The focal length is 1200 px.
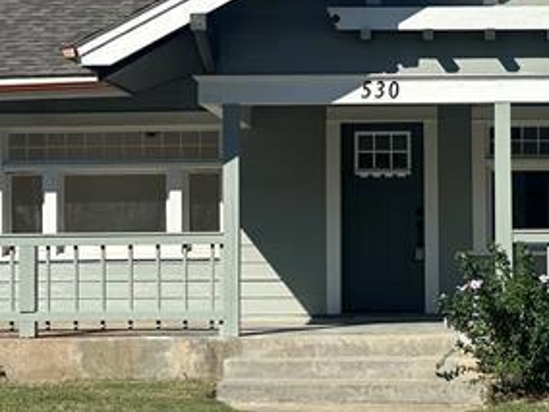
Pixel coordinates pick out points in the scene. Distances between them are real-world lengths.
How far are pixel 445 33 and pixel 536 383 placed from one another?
3.64 meters

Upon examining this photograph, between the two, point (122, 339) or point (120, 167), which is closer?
point (122, 339)

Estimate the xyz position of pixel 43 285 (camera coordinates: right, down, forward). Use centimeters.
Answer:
(-264, 91, 1400)

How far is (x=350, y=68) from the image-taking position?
473 inches

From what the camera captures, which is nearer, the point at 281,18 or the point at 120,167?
the point at 281,18

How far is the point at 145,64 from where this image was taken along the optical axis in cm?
1262

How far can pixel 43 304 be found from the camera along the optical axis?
1376cm

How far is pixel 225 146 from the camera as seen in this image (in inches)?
470

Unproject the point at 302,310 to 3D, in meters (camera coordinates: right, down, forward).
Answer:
(0.33, 1.21, 13.91)

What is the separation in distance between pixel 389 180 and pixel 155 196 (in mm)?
2774

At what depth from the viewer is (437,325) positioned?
40.5 ft

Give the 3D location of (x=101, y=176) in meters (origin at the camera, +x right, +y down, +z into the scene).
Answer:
(-2.04, -0.35, 14.44)

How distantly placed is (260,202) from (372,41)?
2.84 metres

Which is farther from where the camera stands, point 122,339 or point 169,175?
point 169,175

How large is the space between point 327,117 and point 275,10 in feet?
6.98

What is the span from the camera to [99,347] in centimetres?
1188

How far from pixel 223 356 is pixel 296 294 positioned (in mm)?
2380

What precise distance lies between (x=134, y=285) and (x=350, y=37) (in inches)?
152

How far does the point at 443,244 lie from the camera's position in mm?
13883

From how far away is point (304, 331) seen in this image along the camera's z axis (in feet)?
39.6

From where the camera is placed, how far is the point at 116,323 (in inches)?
557
